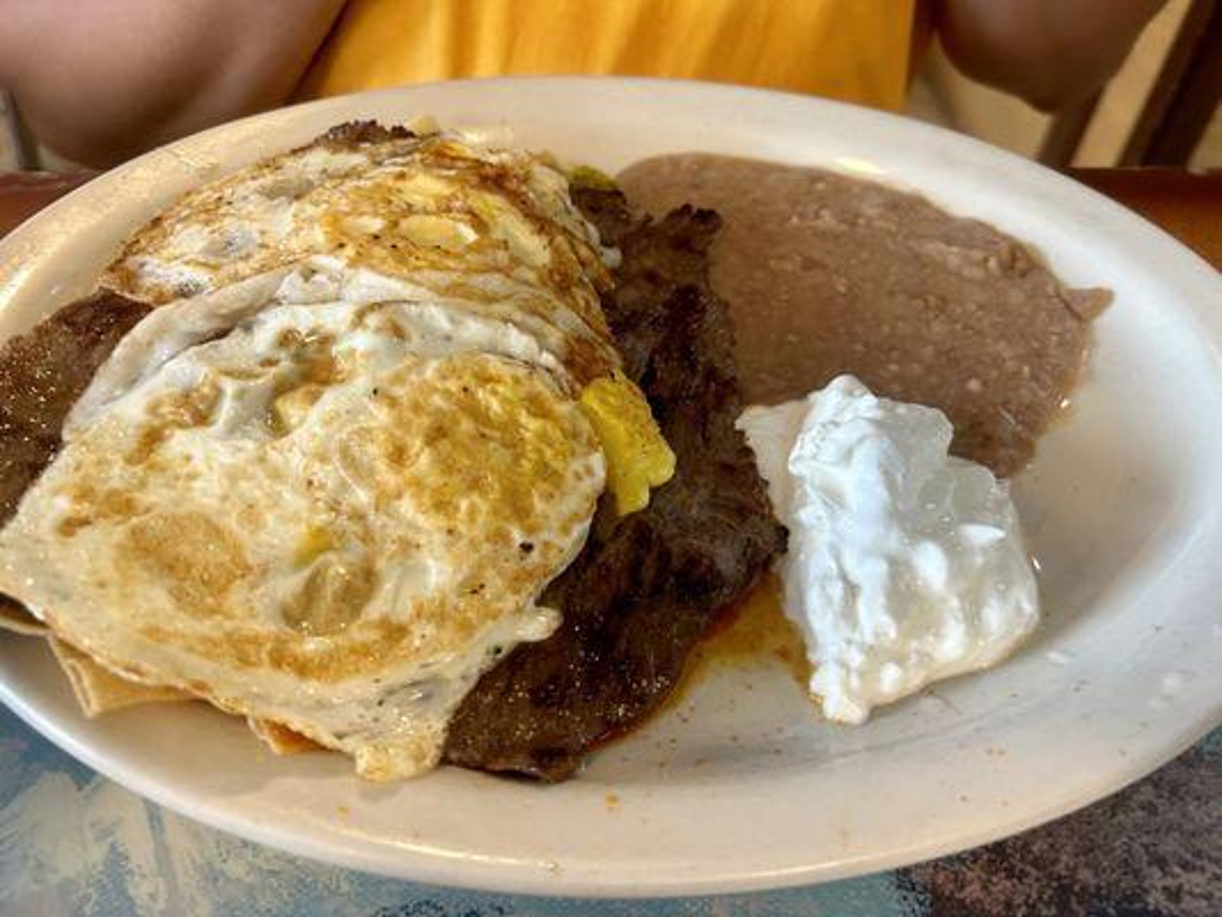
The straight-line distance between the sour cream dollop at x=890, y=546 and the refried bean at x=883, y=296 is 106 millimeters.
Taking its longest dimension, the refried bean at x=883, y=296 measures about 132 millimeters.
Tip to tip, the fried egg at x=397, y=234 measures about 114 millimeters.
